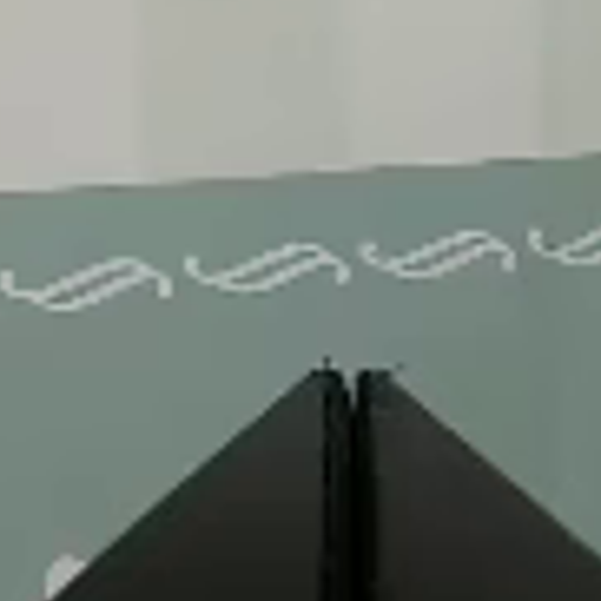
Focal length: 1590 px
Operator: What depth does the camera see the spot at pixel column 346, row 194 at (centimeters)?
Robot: Roughly 30.6 cm.
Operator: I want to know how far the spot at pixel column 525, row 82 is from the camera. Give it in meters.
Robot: Its depth is about 0.308 m.
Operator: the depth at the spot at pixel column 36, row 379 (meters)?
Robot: I'd estimate 0.303 m.
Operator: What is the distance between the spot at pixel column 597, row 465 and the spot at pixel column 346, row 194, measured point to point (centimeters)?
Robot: Roughly 8.2 cm in a straight line.
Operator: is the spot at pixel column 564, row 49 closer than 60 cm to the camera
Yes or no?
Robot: yes
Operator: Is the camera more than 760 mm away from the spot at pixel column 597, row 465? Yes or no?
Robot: no
